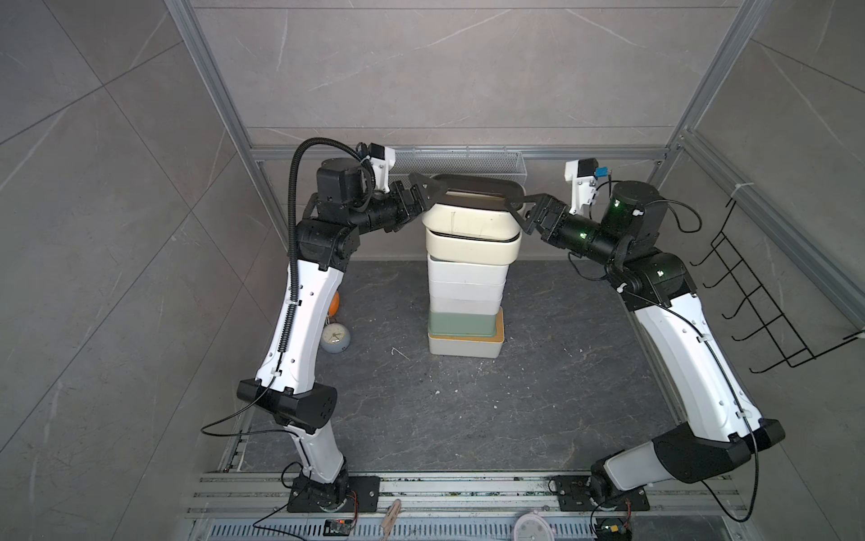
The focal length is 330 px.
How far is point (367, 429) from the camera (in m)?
0.849
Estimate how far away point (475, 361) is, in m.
0.969
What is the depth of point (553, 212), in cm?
51.7
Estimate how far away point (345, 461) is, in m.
0.674
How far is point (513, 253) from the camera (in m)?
0.678
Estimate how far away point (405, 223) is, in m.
0.559
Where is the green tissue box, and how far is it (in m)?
(440, 323), 0.885 m
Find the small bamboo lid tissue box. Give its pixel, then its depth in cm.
(450, 305), 82.7 cm
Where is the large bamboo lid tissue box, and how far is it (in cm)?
(472, 346), 93.2 cm
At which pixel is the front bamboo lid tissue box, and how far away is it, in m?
(441, 291), 0.781 m
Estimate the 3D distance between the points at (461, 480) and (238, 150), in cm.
104.2
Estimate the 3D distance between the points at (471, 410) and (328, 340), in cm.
45.4
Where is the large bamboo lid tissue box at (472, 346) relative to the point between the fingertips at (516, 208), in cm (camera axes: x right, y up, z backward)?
-5.1, -31.4, -32.5
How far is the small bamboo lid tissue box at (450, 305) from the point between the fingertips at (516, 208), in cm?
31.4
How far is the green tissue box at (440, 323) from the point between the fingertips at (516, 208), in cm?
39.6
